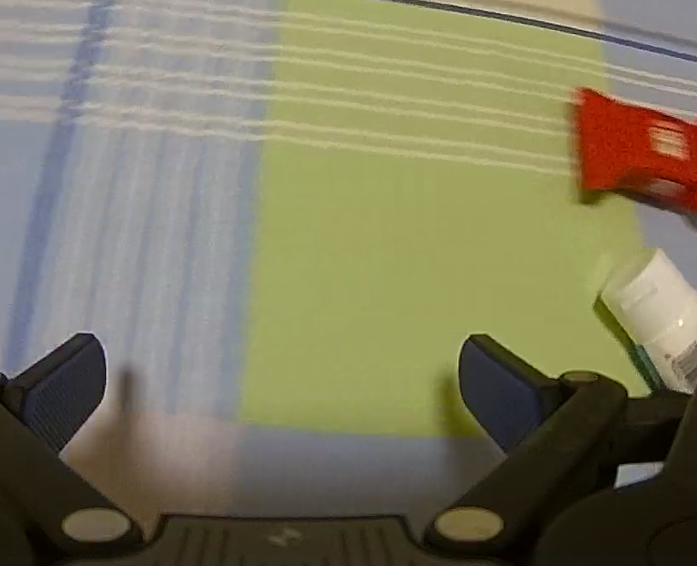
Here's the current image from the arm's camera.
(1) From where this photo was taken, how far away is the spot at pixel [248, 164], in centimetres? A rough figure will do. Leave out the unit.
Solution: 21
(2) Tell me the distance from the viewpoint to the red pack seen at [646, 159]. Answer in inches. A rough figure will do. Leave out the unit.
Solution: 9
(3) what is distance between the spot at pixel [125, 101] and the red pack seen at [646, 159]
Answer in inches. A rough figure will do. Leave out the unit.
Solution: 8
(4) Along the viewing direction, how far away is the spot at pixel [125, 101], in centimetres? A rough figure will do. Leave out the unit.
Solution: 21
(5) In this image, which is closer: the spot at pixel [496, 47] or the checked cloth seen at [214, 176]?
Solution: checked cloth seen at [214, 176]
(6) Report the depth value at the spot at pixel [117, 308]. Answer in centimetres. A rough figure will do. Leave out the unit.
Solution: 19
